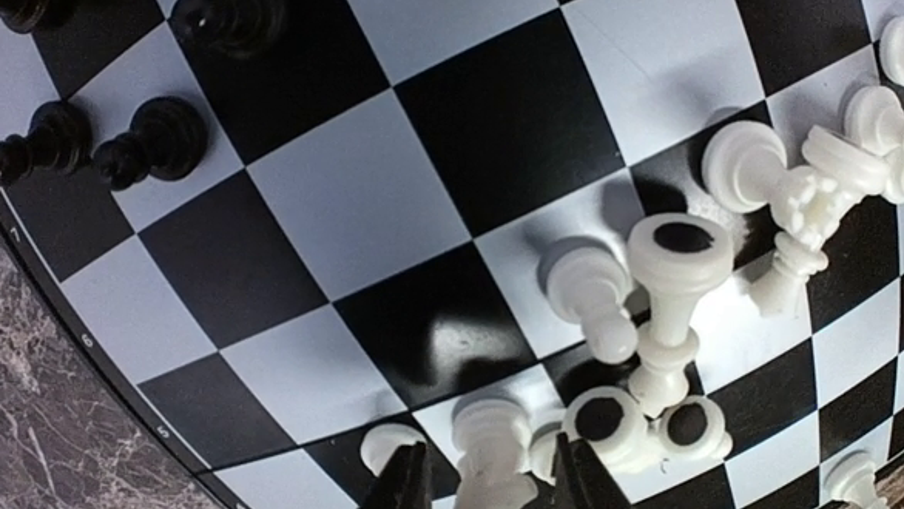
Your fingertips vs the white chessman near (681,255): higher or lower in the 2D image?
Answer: lower
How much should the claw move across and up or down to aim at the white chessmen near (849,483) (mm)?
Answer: right by 120 mm, down by 56 mm
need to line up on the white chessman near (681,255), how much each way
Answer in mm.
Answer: right by 31 mm, up by 42 mm
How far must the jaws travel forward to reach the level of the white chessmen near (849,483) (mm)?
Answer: 13 mm
